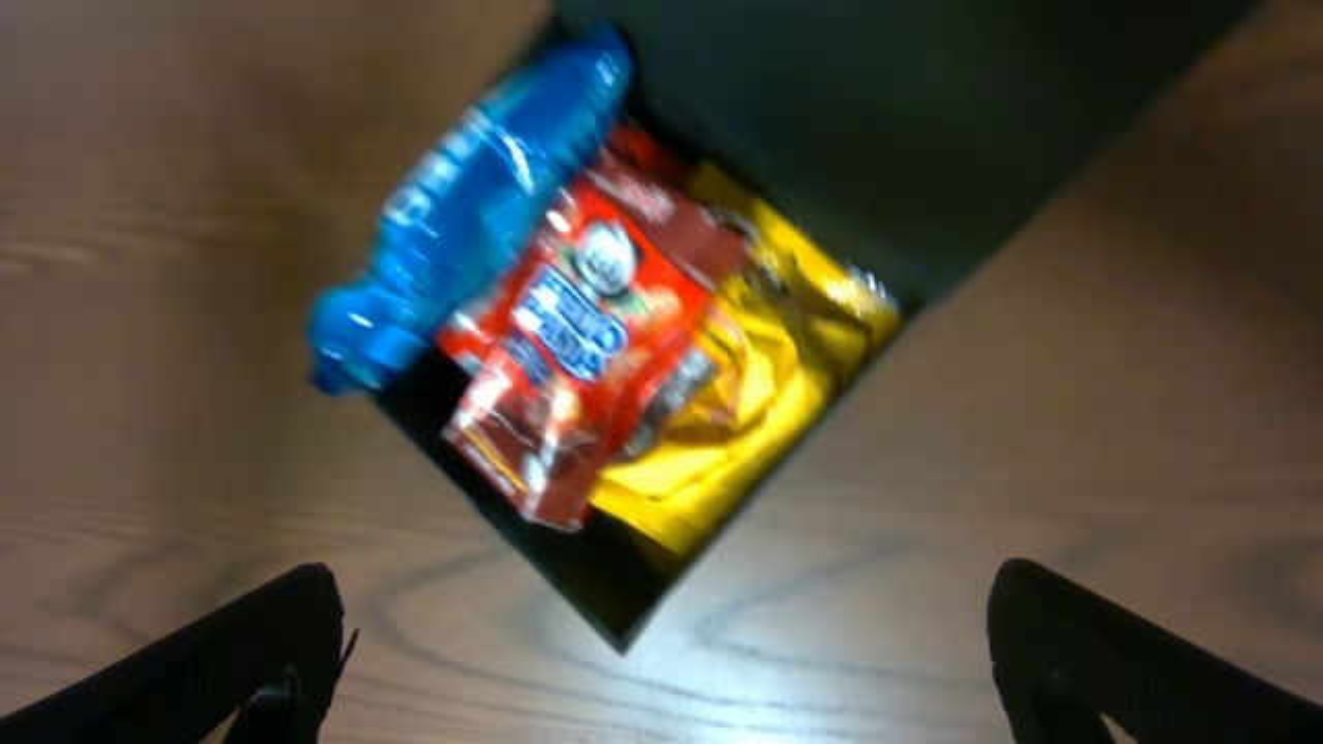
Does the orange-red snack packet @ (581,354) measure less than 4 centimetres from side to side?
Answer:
no
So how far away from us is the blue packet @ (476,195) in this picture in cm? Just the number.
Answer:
26.6
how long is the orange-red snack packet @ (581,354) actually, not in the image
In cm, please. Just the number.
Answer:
14.1
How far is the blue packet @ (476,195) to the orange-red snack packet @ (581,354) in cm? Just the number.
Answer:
7.7
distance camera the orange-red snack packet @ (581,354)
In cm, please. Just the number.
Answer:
26.2
